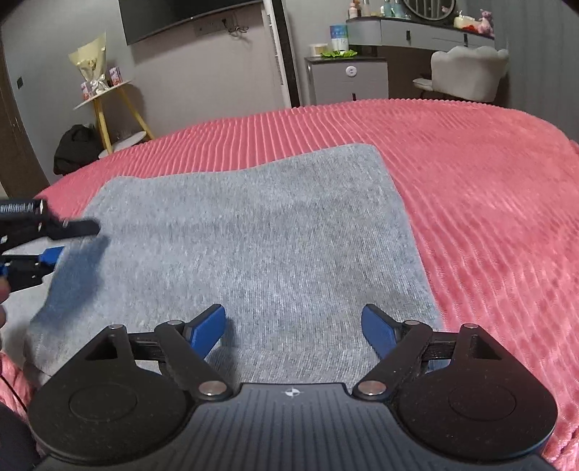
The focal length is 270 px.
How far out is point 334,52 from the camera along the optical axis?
1301 millimetres

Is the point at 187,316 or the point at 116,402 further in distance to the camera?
the point at 187,316

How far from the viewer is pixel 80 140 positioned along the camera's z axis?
1.465 m

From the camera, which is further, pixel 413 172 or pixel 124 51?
pixel 124 51

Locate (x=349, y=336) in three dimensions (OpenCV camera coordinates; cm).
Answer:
(3.3, 5.2, 15.3)

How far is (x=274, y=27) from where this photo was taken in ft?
3.902

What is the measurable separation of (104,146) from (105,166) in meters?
1.565

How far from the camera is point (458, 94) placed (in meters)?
1.098

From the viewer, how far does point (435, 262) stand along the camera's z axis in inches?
7.81

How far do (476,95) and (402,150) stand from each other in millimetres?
1287

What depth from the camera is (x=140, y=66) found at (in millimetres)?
1462

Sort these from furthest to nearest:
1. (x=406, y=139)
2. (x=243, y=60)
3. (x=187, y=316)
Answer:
(x=243, y=60) → (x=406, y=139) → (x=187, y=316)

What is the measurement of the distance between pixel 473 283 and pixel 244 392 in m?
0.195

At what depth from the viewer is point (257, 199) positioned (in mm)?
234

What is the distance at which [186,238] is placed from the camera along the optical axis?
213mm

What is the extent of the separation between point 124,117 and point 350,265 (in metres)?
2.281

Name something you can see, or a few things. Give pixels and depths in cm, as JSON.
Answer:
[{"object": "grey pants", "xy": [252, 238], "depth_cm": 20.7}, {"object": "grey cabinet", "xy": [349, 81], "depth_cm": 128.0}, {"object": "yellow-legged side table", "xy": [104, 128], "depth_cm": 135.6}, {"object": "red ribbed bedspread", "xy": [489, 202], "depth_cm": 24.4}, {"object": "pale chair", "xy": [467, 74], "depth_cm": 97.2}]

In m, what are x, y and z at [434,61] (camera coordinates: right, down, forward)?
(0.750, -0.994, 1.033)
